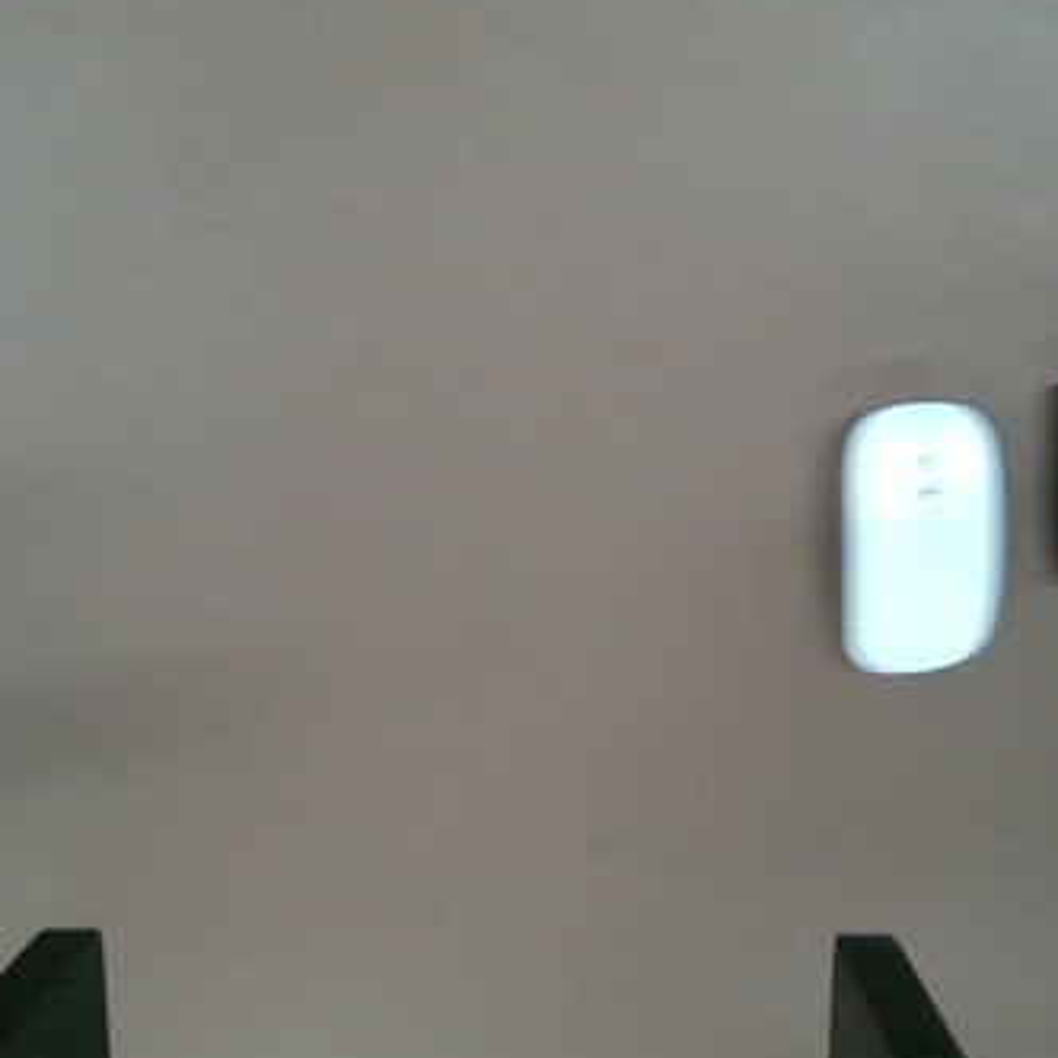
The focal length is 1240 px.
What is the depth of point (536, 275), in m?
0.478
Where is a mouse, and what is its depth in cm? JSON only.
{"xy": [922, 470], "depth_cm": 48.2}
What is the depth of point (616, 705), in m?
0.523
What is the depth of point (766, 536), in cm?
50.8
